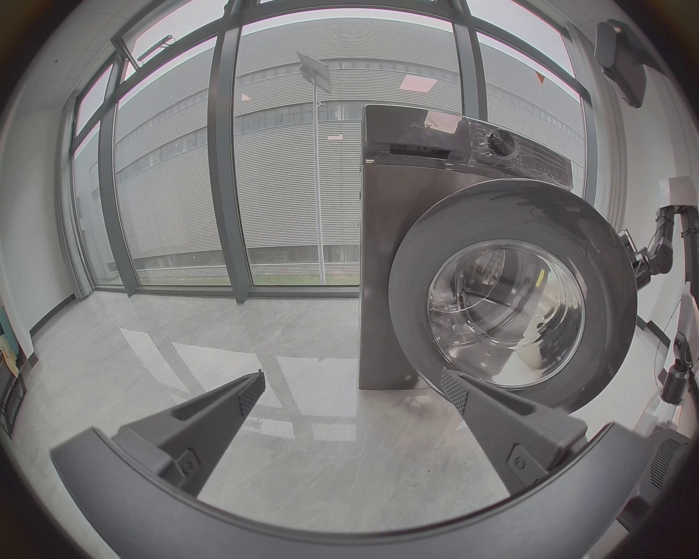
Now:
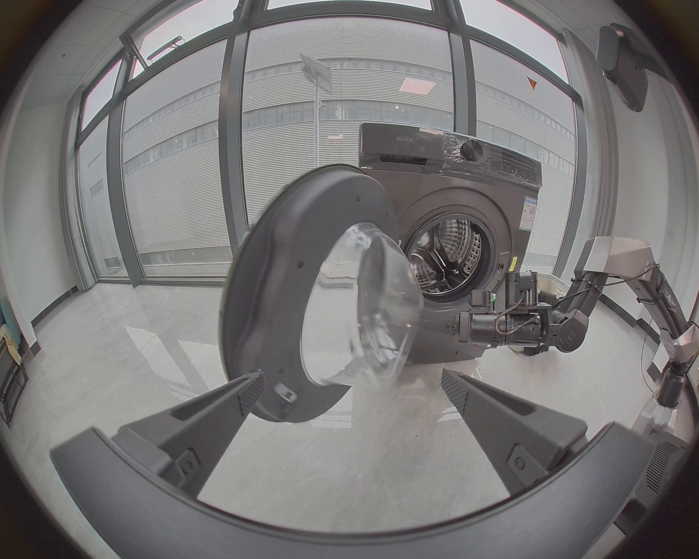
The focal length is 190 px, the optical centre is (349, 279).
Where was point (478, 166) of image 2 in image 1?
[509, 163]
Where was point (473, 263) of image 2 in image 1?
[497, 274]
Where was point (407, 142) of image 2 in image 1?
[424, 129]
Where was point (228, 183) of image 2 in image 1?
[218, 186]
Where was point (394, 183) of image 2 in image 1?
[408, 182]
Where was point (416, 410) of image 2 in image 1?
[428, 442]
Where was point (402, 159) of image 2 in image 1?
[418, 151]
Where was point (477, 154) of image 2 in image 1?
[509, 147]
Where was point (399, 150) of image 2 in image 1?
[414, 139]
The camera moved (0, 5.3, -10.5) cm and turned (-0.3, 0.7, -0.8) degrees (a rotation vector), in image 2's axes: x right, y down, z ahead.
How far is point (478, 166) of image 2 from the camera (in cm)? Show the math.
Match in image 1: (509, 163)
Lens distortion: too large to triangulate
Depth by eye ≈ 39.9 cm
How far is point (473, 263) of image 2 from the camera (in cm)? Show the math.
Match in image 1: (497, 274)
Lens distortion: too large to triangulate
Depth by eye ≈ 62.2 cm
